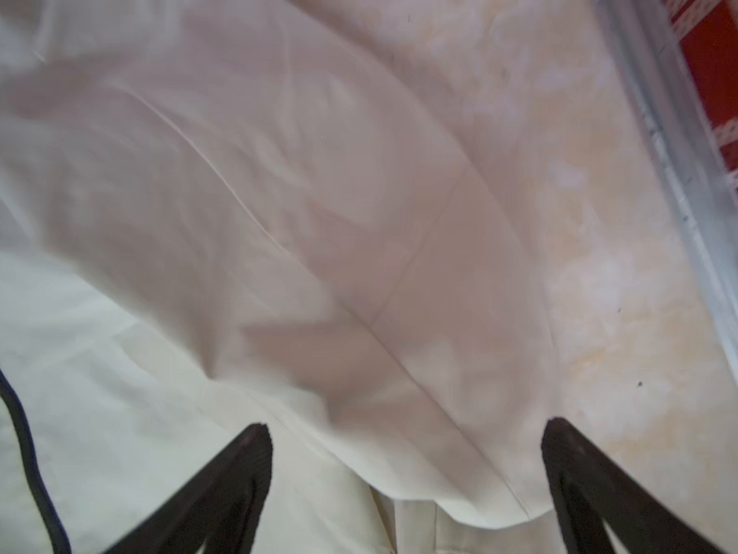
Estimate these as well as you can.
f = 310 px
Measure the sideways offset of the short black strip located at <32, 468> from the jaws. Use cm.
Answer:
To line the gripper up with the short black strip located at <32, 468>, it needs to move 27.0 centimetres to the left.
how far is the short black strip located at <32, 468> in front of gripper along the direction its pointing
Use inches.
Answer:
The approach depth from the fingertips to the short black strip located at <32, 468> is about 3.1 inches.
